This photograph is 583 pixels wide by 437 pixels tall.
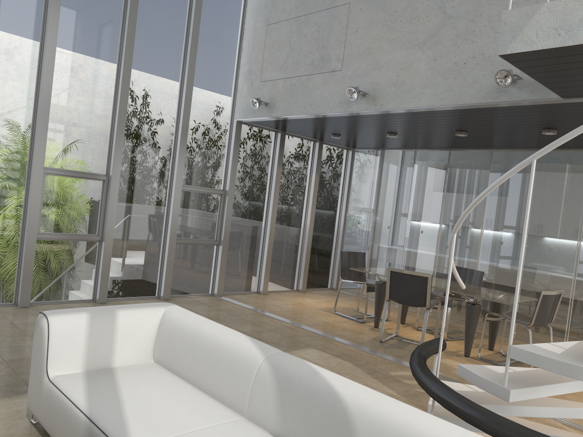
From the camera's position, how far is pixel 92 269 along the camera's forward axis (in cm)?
641

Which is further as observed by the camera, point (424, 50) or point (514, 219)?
point (514, 219)

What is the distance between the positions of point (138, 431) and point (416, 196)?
683 cm

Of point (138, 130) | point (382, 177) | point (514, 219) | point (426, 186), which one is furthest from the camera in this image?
point (382, 177)

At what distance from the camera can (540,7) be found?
128 inches

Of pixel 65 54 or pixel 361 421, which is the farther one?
pixel 65 54

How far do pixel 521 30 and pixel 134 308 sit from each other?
125 inches

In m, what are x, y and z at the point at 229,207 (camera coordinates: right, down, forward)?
(-0.94, -0.17, 7.65)

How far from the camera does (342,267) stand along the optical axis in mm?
7470

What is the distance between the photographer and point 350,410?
2239mm

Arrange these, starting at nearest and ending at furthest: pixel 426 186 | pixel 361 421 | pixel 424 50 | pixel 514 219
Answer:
pixel 361 421 < pixel 424 50 < pixel 514 219 < pixel 426 186

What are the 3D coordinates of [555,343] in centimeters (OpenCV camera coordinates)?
(130, 62, 248)

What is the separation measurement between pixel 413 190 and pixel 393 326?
2.57 m

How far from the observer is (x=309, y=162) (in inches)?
350

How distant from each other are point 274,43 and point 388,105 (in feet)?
7.52

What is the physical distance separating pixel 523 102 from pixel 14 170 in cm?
534

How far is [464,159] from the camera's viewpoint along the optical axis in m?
7.85

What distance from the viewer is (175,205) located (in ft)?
23.0

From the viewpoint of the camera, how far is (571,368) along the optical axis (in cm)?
213

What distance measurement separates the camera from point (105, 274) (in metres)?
6.41

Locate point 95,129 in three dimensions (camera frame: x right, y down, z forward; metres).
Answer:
(-2.43, -1.10, 6.25)

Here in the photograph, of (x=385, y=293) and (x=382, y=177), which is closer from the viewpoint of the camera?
(x=385, y=293)

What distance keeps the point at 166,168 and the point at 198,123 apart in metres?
0.84
